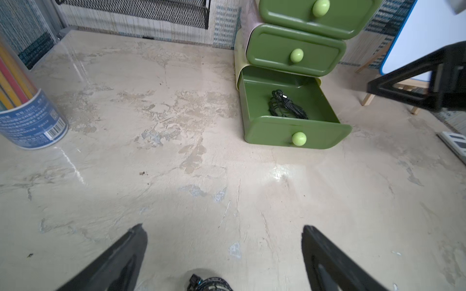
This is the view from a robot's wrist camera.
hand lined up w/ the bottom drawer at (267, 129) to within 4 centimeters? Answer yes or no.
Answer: No
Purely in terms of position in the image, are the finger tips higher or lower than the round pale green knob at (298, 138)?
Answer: Lower
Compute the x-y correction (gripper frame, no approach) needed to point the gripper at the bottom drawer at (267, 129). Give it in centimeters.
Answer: 7.5 centimeters right; 2.5 centimeters down
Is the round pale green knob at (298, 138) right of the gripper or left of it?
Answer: Right
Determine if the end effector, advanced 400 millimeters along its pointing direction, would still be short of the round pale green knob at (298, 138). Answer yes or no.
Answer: No
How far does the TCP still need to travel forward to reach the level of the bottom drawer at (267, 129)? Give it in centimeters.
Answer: 20.4 centimeters
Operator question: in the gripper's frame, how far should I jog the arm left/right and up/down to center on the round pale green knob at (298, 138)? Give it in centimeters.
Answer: 13.2 centimeters right; 4.0 centimeters down
